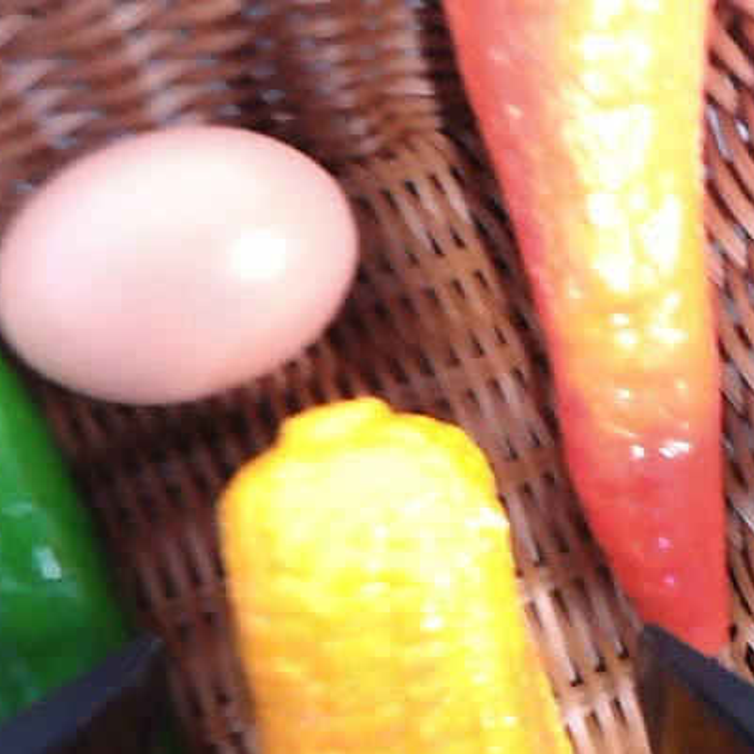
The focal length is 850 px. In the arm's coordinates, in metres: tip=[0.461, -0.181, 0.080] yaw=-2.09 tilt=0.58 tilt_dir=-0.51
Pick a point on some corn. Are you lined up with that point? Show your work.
Corn: pixel (390, 654)
Going straight down, the gripper lands at: (411, 652)
Error right in the image ≈ -0.003 m
Error up in the image ≈ -0.001 m
Image right, in the arm's axes = (cos(yaw), sin(yaw)) = (cos(-2.09), sin(-2.09)) = (-0.496, -0.868)
Image up, in the arm's axes = (-sin(yaw), cos(yaw)) = (0.868, -0.496)
Move = error right * image right + error up * image up = -0.003 * (-0.496, -0.868) + (-0.001) * (0.868, -0.496) = (0.001, 0.003) m
Goal = tip + move = (0.461, -0.181) + (0.001, 0.003) = (0.462, -0.178) m
Distance to move = sqrt(0.001^2 + 0.003^2) = 0.003 m
Lined up (within 0.02 m)? 0.003 < 0.02, so yes
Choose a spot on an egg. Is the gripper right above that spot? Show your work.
Egg: pixel (176, 262)
Going straight down, the gripper lands at: (411, 652)
Error right in the image ≈ -0.035 m
Error up in the image ≈ 0.058 m
Image right, in the arm's axes = (cos(yaw), sin(yaw)) = (cos(-2.09), sin(-2.09)) = (-0.496, -0.868)
Image up, in the arm's axes = (-sin(yaw), cos(yaw)) = (0.868, -0.496)
Move = error right * image right + error up * image up = -0.035 * (-0.496, -0.868) + 0.058 * (0.868, -0.496) = (0.068, 0.002) m
Goal = tip + move = (0.461, -0.181) + (0.068, 0.002) = (0.529, -0.179) m
Distance to move = sqrt(0.068^2 + 0.002^2) = 0.068 m
Lined up (within 0.02 m)? 0.068 >= 0.02, so no
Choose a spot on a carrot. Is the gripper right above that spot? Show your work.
Carrot: pixel (614, 299)
Going straight down, the gripper lands at: (411, 652)
Error right in the image ≈ 0.032 m
Error up in the image ≈ 0.051 m
Image right, in the arm's axes = (cos(yaw), sin(yaw)) = (cos(-2.09), sin(-2.09)) = (-0.496, -0.868)
Image up, in the arm's axes = (-sin(yaw), cos(yaw)) = (0.868, -0.496)
Move = error right * image right + error up * image up = 0.032 * (-0.496, -0.868) + 0.051 * (0.868, -0.496) = (0.028, -0.053) m
Goal = tip + move = (0.461, -0.181) + (0.028, -0.053) = (0.489, -0.234) m
Distance to move = sqrt(0.028^2 + (-0.053)^2) = 0.060 m
Lined up (within 0.02 m)? 0.060 >= 0.02, so no
